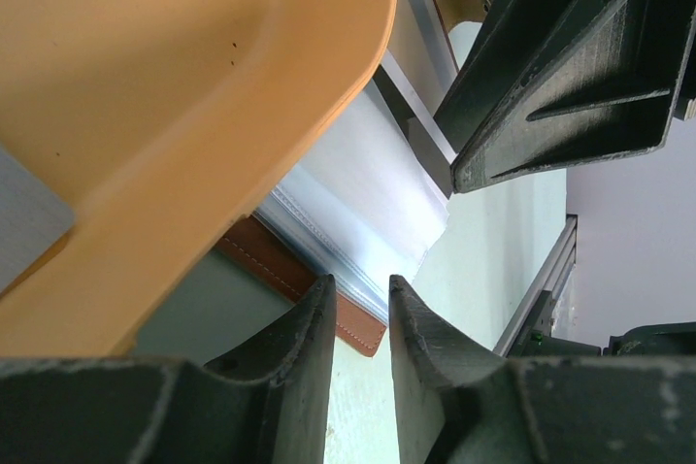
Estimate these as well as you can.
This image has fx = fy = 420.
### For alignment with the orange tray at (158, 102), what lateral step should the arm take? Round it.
left 5 cm

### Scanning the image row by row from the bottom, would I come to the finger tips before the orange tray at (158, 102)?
yes

